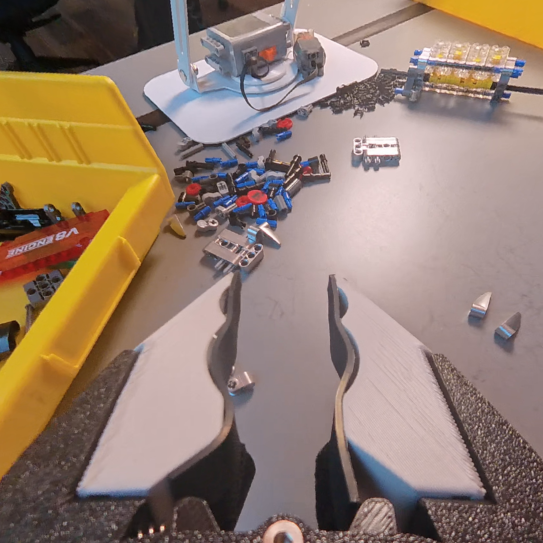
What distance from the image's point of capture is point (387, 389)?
7.9 centimetres

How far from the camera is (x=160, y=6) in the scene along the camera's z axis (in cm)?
178.0

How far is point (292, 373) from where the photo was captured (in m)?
0.199

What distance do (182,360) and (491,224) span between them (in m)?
0.253

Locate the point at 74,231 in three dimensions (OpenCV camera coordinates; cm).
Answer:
(-13.7, -2.5, 26.5)

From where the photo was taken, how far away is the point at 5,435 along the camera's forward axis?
0.151 metres

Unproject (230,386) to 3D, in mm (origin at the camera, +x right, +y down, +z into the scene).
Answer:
(-22, 67, 196)

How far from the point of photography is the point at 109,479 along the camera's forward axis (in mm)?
61

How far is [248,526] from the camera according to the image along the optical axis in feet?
0.498

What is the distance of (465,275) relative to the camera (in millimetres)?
230

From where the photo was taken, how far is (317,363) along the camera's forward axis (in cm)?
20.1

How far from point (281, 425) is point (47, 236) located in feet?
0.702

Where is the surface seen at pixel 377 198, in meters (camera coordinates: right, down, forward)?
(0.085, -0.054, 0.287)

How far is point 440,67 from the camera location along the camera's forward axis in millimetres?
347

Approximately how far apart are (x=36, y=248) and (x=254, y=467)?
211mm
